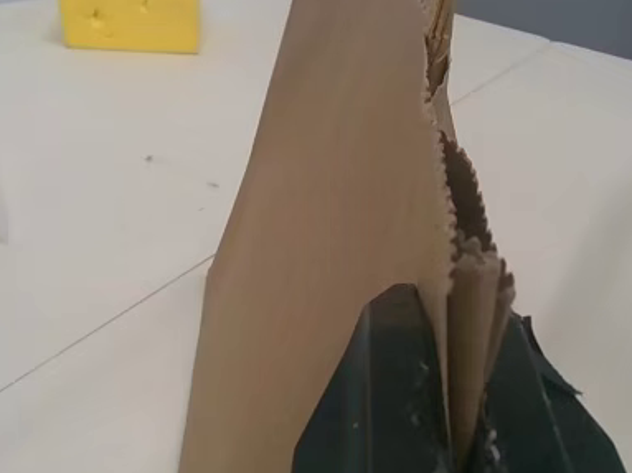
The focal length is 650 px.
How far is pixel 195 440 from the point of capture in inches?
8.20

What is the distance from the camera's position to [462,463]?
0.063 metres

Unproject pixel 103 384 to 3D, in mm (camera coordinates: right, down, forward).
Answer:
(-76, 54, 240)

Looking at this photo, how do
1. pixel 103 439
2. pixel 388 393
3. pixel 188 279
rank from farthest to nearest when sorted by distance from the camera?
pixel 188 279 → pixel 103 439 → pixel 388 393

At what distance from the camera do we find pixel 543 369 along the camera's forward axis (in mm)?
66

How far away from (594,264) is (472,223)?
0.267m

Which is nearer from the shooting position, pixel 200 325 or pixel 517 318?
pixel 517 318

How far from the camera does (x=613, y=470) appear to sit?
59mm

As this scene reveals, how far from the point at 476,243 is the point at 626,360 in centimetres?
22.7

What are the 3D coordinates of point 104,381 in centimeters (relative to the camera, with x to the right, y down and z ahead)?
(-7.6, 5.3, 24.2)

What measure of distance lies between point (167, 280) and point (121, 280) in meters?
0.019

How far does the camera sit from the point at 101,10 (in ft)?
1.582

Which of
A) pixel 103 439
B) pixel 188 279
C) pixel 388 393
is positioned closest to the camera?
pixel 388 393

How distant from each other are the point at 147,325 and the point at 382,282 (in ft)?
0.651

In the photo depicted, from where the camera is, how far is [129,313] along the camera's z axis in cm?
27.4

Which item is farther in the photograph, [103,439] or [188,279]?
[188,279]

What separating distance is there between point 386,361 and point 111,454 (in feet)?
0.578

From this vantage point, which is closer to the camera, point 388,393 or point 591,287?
point 388,393

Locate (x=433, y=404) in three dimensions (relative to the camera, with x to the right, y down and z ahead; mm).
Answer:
(11, 17, 63)

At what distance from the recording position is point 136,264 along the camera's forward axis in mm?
301

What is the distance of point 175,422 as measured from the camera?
22.9 cm

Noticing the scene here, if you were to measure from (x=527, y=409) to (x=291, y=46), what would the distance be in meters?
0.167

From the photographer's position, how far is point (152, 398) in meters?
0.237
